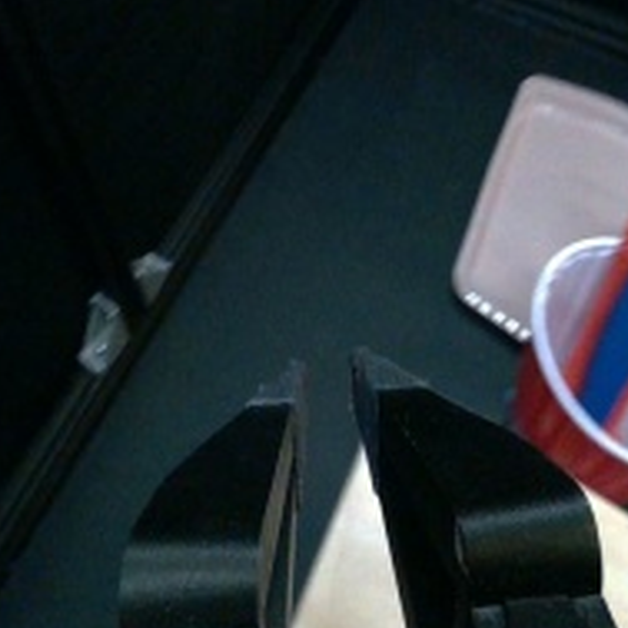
Prompt: Please tell me the depth of the spot at (41,480) as seen from the camera.
(A) 71.5cm (B) 32.4cm (C) 48.1cm
Response: B

Prompt: Depth-wise, which is further back, the spot at (423,373) or the spot at (490,28)?
(A) the spot at (490,28) (B) the spot at (423,373)
Response: A

Prompt: Is the spot at (177,270) nearer the camera than the spot at (500,529), or is it the reverse?
(A) the spot at (177,270) (B) the spot at (500,529)
Response: B

Prompt: How far does the spot at (134,270) lie from the point of view of this shot?
(A) 57.2cm (B) 36.6cm (C) 23.4cm
Response: B

